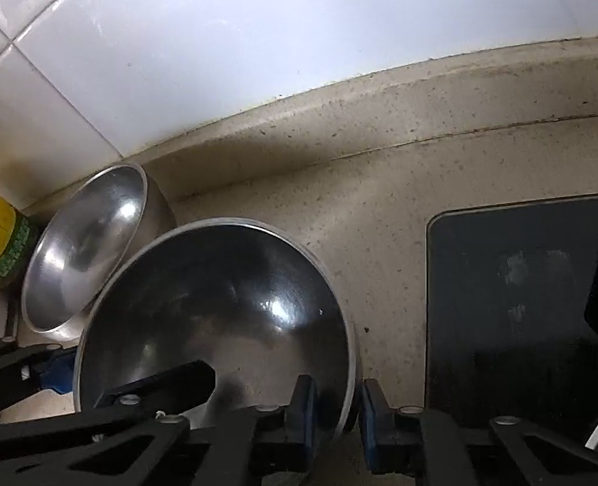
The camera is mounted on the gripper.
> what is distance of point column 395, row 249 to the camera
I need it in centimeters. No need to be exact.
20 centimeters
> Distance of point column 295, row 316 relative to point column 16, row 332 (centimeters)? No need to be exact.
30 centimeters
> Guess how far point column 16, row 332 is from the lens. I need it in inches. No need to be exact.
13 inches
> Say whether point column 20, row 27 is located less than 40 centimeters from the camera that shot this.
Yes
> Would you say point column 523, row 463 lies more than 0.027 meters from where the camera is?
Yes
